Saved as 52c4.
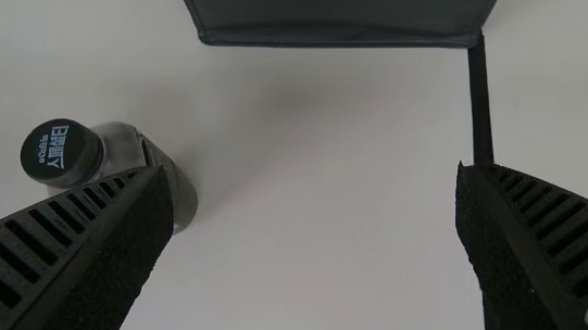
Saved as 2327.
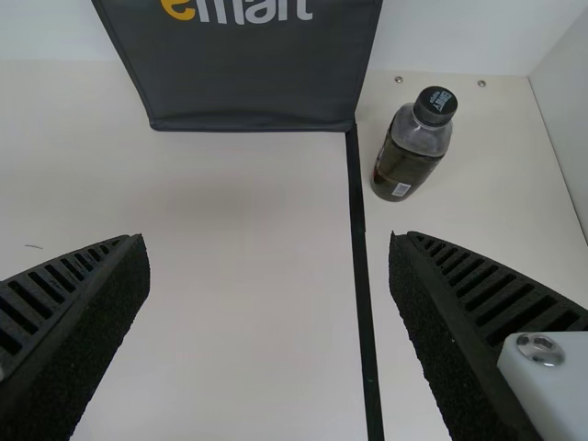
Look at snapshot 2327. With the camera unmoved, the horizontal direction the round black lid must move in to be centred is left.
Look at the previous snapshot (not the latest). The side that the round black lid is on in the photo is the left.
